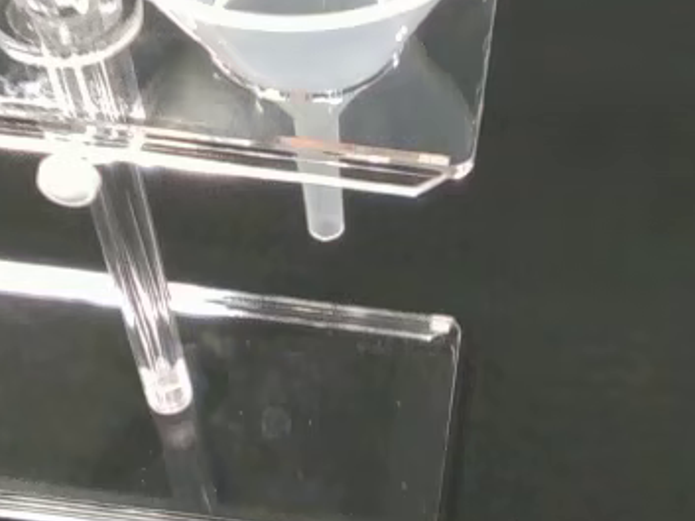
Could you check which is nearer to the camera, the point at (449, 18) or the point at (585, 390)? the point at (449, 18)
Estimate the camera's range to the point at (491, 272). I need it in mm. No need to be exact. ~469 millimeters
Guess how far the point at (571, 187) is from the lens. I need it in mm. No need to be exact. ~496 millimeters
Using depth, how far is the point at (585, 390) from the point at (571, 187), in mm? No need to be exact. ~99 millimeters
